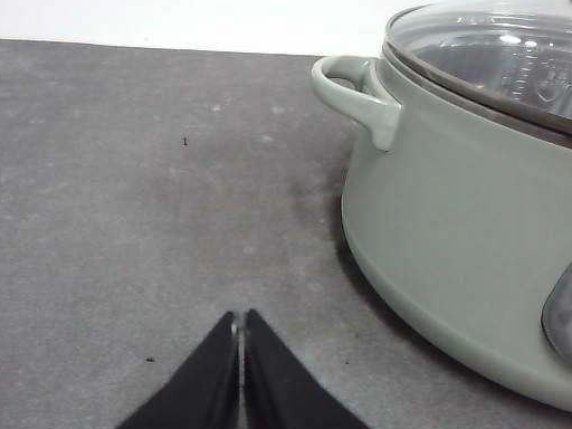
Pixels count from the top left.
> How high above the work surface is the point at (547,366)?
45 mm
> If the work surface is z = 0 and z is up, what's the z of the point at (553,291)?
82 mm
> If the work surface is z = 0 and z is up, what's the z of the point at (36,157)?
0 mm
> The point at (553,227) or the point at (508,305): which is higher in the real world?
the point at (553,227)
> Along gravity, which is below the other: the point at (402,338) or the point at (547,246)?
the point at (402,338)
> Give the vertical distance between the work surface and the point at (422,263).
61 mm
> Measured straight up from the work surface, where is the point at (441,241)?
77 mm
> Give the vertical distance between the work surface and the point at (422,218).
82 mm
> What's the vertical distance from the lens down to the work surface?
210 mm
